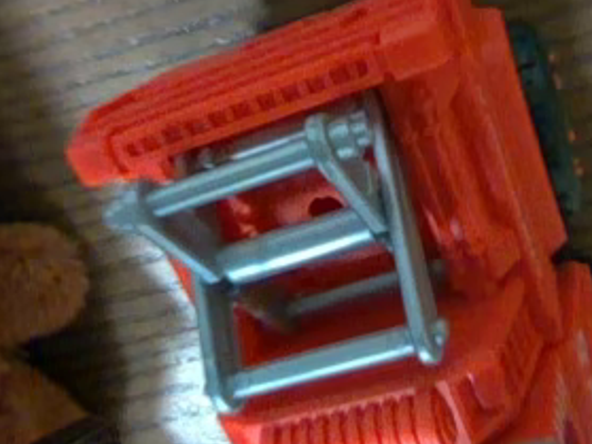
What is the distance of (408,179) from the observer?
0.256 feet

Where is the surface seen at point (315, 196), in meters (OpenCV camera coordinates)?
(0.003, -0.003, 0.084)

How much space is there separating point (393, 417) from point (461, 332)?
12mm

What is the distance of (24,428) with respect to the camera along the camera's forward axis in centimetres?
14.0

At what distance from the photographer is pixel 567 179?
3.98 inches

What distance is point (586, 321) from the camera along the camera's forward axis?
0.10 meters

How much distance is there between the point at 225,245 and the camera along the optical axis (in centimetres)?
8.3

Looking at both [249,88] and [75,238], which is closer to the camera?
[249,88]

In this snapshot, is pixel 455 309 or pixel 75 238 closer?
pixel 455 309

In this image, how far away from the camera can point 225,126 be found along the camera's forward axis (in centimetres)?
7.9

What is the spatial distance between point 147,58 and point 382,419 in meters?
0.09

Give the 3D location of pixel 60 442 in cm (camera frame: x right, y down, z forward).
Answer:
(-2.8, 2.7, 9.0)

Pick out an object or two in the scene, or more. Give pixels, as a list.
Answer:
- red toy truck (393, 277)

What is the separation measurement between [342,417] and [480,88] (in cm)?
4.1

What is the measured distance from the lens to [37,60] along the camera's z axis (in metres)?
0.14

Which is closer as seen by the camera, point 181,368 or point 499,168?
point 499,168

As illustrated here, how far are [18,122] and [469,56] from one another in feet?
0.32

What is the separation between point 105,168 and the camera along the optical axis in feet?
0.27
